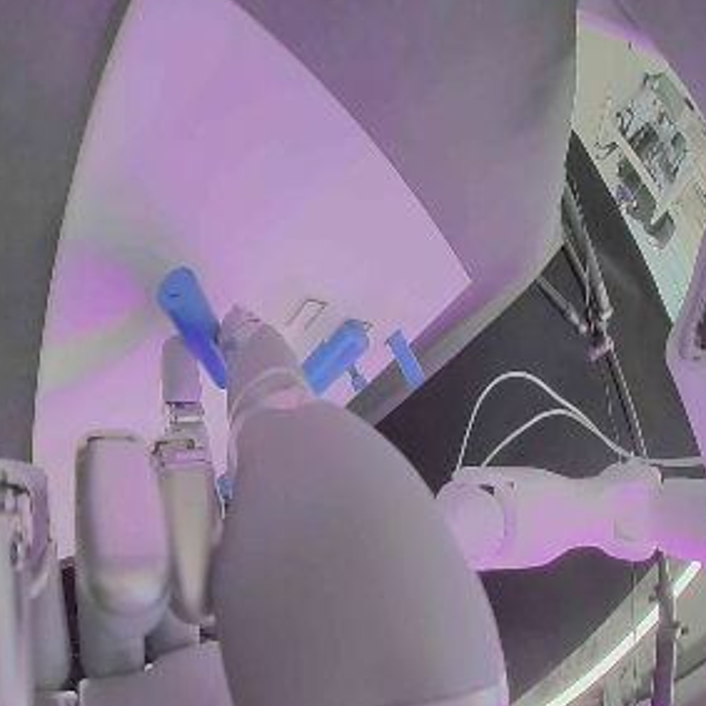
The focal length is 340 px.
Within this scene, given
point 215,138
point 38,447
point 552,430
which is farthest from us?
point 552,430

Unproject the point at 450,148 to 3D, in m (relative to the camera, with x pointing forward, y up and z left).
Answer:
(0.180, 0.090, -0.057)

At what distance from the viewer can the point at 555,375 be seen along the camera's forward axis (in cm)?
73.5

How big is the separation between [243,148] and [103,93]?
4.6cm

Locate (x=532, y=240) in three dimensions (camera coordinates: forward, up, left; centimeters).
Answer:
(45.5, 13.0, -25.4)

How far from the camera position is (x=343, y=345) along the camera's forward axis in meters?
0.202

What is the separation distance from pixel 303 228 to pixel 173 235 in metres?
0.059

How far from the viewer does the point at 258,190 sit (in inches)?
4.57

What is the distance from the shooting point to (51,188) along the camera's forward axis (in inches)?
2.55

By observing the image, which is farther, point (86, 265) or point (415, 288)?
point (415, 288)

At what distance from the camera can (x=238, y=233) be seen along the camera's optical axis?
0.124 meters

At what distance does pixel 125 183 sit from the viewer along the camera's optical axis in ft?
0.258

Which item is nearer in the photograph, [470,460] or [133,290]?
[133,290]

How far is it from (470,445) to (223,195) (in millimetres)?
787

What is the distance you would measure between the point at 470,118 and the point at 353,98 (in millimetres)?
89

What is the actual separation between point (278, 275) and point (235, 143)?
6.7 centimetres

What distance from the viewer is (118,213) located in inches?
3.25

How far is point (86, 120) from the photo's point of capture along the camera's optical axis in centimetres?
6.3

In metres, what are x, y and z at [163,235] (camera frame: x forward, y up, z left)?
(0.100, 0.034, 0.060)

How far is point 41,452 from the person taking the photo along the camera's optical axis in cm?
11.7

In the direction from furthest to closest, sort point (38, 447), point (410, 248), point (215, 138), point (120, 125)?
1. point (410, 248)
2. point (38, 447)
3. point (215, 138)
4. point (120, 125)

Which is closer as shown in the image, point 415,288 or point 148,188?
point 148,188

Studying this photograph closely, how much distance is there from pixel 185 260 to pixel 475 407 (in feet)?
2.541
